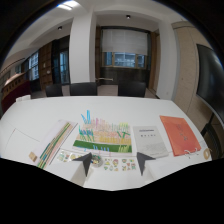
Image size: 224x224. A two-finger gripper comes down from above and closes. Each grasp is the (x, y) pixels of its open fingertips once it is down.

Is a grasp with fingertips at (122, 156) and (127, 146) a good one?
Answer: Yes

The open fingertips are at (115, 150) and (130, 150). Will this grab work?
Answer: Yes

